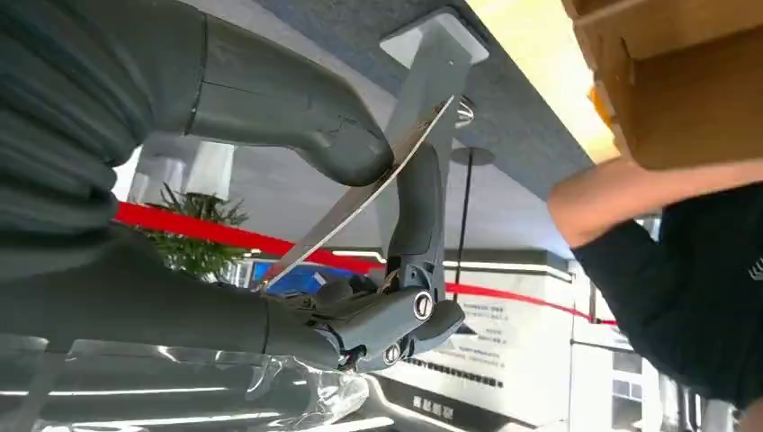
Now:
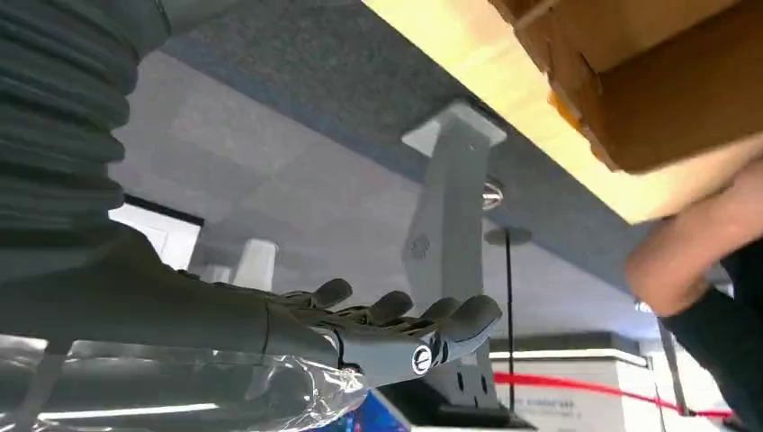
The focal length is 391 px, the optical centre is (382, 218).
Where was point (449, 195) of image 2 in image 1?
[424, 113]
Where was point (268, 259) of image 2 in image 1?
[227, 157]
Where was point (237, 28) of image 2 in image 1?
out of view
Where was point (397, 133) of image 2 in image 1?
[375, 37]
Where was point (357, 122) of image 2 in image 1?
[334, 19]
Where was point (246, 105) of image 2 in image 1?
out of view
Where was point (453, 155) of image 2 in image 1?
[432, 70]
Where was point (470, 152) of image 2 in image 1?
[449, 68]
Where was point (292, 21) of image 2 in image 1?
out of view
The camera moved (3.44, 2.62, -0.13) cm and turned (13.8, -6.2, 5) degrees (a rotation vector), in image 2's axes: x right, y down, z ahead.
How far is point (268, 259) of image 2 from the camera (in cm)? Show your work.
Match in image 1: (227, 157)
Lens distortion: small
Corrected for the turn = (227, 157) rotated by (-13.8, 6.2, -5) degrees = (274, 264)
Parallax in x = 274 - 268 = 6 px, too small to triangulate
Depth by eye ≈ 275.5 cm
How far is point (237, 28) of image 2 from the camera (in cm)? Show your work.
Match in image 1: out of view, so can't triangulate
Depth by eye ≈ 111.9 cm
